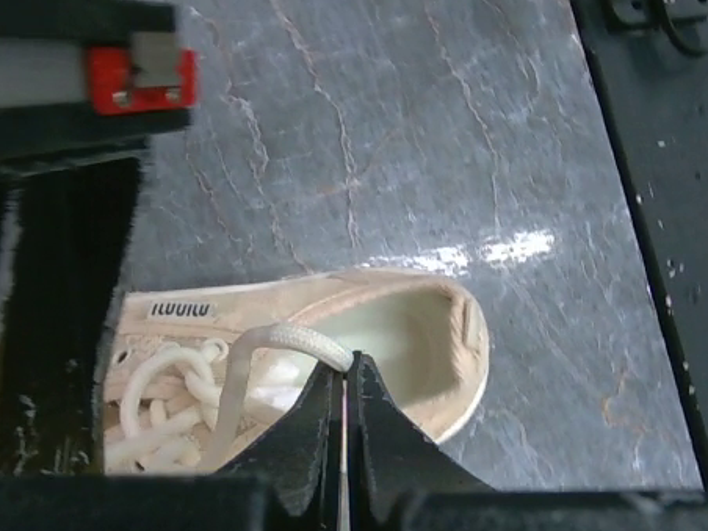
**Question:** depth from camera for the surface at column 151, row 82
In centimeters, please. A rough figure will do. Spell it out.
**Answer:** Eight centimetres.

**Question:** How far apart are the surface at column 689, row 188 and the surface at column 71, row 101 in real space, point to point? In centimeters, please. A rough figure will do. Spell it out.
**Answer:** Thirty-two centimetres.

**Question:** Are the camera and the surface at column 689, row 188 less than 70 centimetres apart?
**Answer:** Yes.

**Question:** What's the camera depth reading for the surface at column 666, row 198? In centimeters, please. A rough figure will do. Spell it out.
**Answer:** Thirty-one centimetres.

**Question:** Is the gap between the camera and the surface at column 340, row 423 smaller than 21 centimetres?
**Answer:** Yes.

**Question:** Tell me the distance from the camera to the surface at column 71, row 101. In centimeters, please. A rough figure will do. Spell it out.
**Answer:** Seven centimetres.

